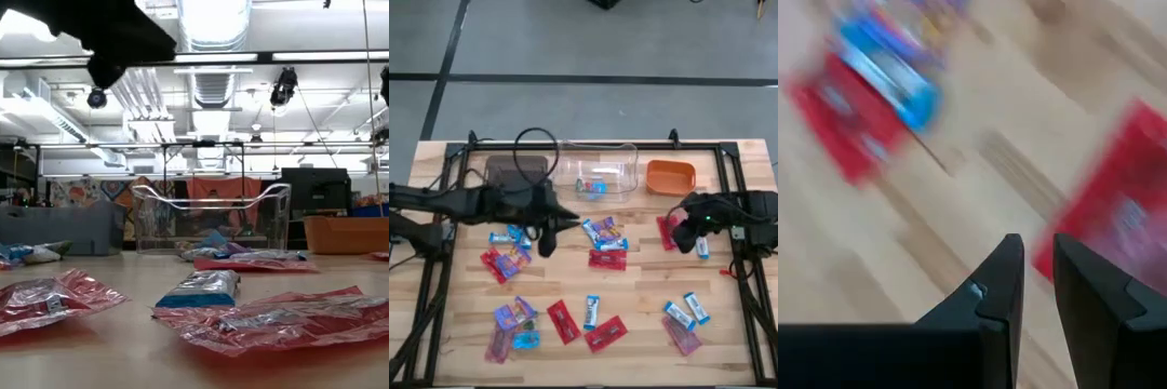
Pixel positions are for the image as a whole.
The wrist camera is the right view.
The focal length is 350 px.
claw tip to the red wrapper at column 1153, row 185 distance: 10.5 centimeters
